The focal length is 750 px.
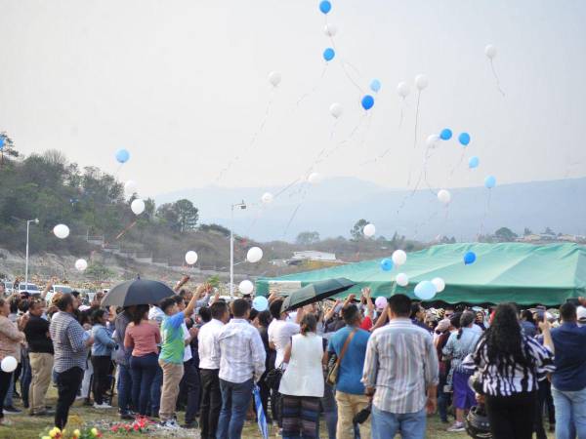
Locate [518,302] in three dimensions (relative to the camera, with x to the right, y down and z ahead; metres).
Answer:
(3.33, 1.23, 11.03)

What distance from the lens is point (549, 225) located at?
39625 millimetres

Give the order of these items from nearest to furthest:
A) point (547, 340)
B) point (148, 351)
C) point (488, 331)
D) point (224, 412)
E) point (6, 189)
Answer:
point (488, 331) < point (547, 340) < point (224, 412) < point (148, 351) < point (6, 189)

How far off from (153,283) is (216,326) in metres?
1.48

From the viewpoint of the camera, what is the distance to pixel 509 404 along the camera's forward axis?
462 cm

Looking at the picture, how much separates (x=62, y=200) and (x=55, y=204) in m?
3.36

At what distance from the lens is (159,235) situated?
7675 centimetres

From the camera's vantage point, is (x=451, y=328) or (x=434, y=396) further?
(x=451, y=328)

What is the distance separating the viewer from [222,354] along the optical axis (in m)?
6.73

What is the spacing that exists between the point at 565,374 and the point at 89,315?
6.15 m

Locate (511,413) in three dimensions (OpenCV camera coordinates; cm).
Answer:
(135, 120, 463)

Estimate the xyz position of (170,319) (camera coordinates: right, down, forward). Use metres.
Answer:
(-1.34, 1.10, 8.16)

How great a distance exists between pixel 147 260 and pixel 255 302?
204 ft

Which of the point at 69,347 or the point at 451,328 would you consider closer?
the point at 69,347

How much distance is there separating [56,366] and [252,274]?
65770 millimetres

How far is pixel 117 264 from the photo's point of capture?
67.2m

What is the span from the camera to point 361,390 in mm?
6047

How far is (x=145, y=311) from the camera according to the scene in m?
8.40

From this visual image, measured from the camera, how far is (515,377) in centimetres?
462

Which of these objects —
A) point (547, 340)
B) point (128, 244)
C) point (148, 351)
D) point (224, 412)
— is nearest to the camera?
point (547, 340)

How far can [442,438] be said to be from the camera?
8672 mm

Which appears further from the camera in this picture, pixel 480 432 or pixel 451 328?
pixel 451 328

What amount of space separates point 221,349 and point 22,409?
168 inches
